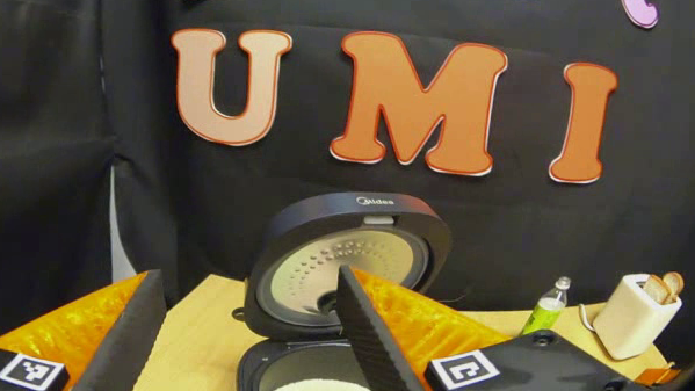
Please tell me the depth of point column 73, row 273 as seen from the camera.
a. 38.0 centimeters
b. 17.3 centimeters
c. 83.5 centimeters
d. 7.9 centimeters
c. 83.5 centimeters
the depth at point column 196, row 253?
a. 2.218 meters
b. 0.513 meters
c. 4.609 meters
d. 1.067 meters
d. 1.067 meters
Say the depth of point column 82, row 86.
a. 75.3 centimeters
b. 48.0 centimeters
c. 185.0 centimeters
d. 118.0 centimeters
a. 75.3 centimeters
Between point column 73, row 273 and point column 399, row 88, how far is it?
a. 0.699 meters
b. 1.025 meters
b. 1.025 meters
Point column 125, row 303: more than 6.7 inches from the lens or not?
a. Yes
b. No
b. No
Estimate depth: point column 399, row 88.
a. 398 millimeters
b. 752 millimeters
b. 752 millimeters
